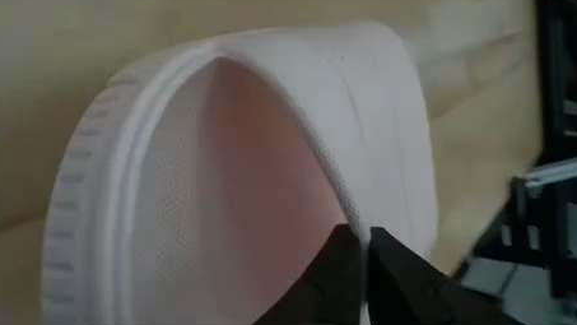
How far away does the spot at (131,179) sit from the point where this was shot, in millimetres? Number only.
98
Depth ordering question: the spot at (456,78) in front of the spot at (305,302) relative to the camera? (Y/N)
N
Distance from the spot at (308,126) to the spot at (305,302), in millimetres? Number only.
43
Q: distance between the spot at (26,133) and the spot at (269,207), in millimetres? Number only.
84
